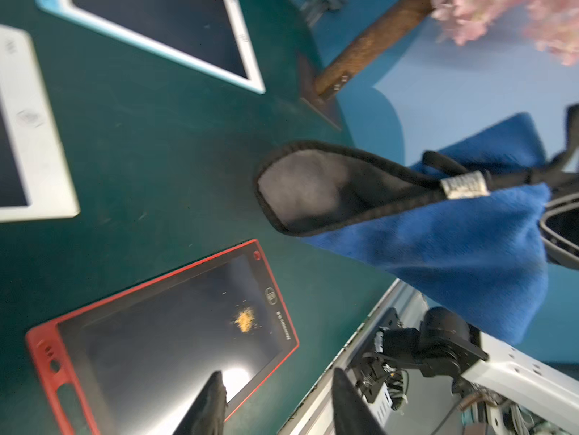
Shift the hand to face the cloth at <442, 245>: how much over and up or down? No need to be exact.
right by 11 cm / up by 1 cm

What distance separates the cloth at <442, 245> from the camera? No need to be exact.
16 cm

